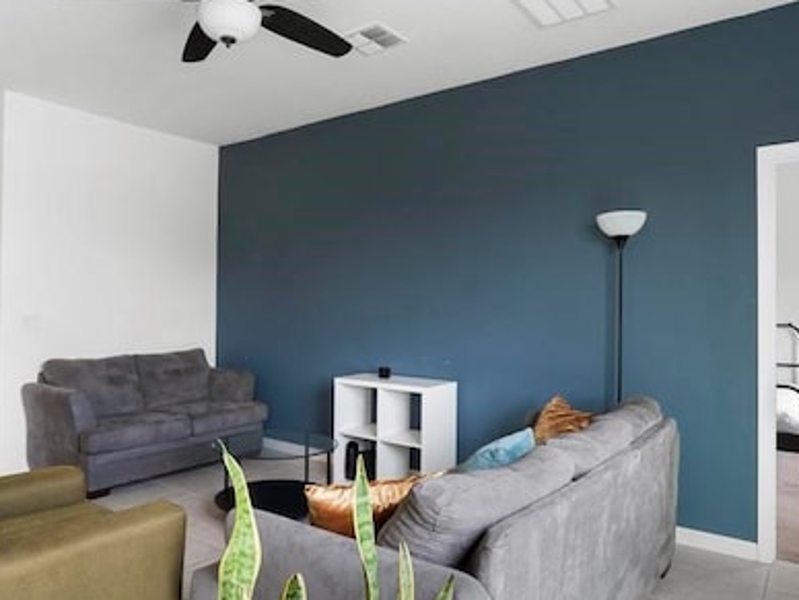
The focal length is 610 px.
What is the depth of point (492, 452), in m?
1.962
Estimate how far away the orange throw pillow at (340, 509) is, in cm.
173.0
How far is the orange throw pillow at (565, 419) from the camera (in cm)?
279.7
